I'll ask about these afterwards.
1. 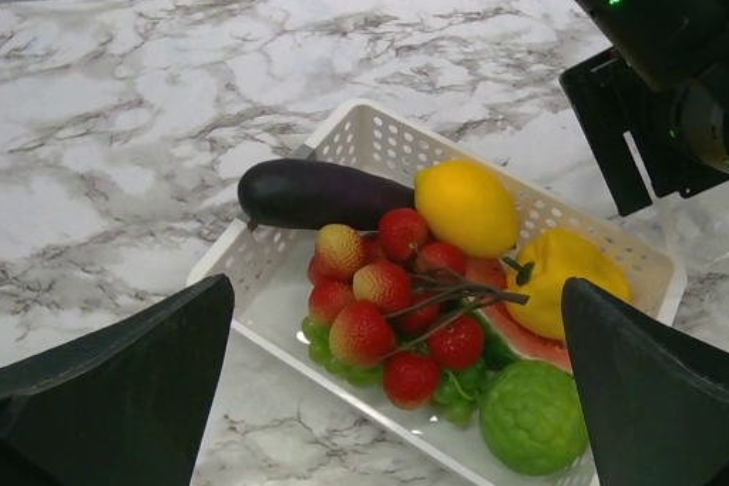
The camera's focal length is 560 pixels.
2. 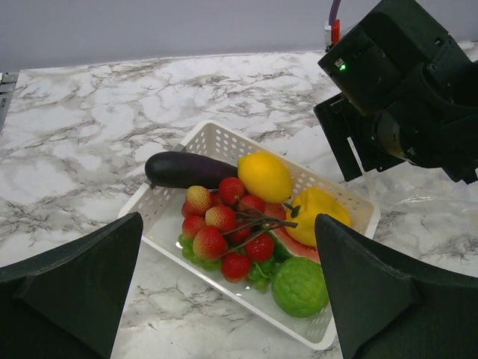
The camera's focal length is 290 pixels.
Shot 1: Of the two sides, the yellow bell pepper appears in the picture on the right.
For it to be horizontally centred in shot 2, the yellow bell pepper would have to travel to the left.
